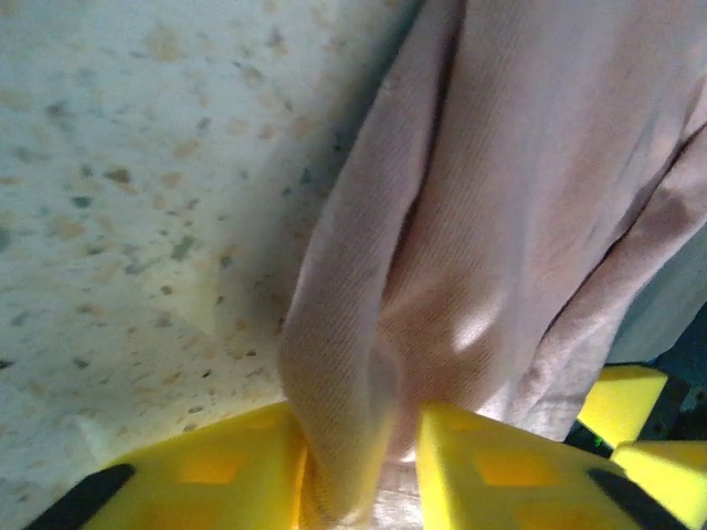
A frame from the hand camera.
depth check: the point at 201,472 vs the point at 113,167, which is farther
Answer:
the point at 201,472
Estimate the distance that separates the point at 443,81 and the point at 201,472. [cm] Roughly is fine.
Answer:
approximately 7 cm
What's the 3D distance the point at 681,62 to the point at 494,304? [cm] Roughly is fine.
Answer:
approximately 9 cm
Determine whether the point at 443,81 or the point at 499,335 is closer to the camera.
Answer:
the point at 443,81
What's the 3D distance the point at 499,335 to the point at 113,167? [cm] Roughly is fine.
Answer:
approximately 9 cm
